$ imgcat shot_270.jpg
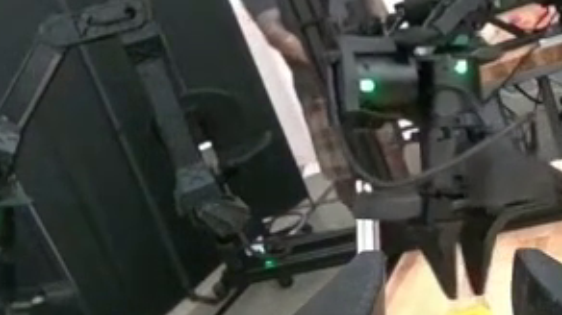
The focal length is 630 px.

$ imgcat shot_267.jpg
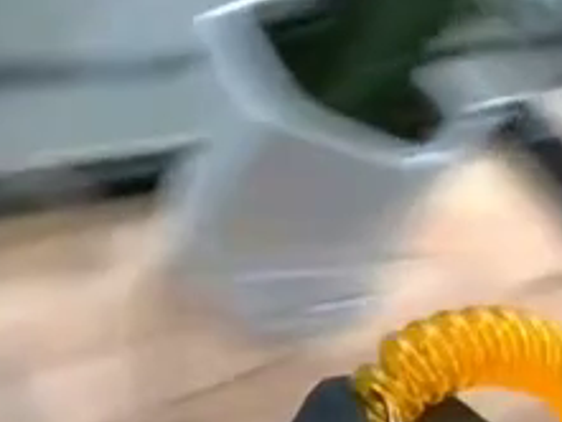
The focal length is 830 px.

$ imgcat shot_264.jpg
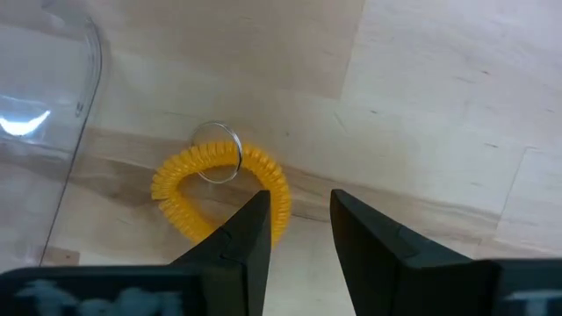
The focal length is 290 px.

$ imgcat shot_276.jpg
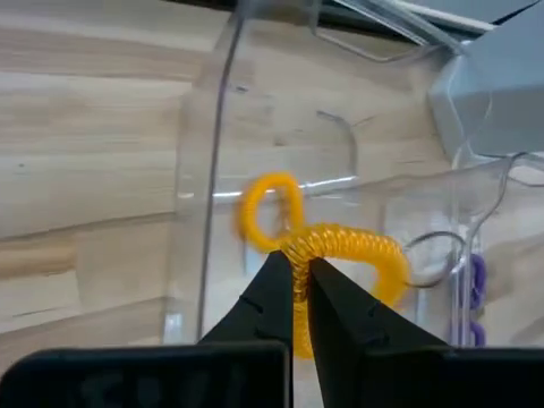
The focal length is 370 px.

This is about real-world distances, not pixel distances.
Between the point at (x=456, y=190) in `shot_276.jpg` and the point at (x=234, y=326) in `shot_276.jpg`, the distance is 0.37 m.
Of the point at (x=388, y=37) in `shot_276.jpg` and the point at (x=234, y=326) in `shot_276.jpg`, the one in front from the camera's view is the point at (x=234, y=326) in `shot_276.jpg`.
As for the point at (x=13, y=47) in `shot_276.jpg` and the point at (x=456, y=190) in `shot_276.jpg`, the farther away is the point at (x=456, y=190) in `shot_276.jpg`.
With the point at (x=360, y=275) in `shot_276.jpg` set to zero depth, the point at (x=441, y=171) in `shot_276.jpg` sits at 0.07 m.
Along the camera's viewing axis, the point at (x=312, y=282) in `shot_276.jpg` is 0.09 m out.
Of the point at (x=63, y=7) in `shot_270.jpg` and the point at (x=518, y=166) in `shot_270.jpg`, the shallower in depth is the point at (x=518, y=166) in `shot_270.jpg`.
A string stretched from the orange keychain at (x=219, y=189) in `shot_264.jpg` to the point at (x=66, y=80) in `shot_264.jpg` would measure 0.08 m.
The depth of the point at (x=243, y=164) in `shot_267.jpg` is 0.37 m.
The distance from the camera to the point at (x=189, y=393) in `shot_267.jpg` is 0.43 m.
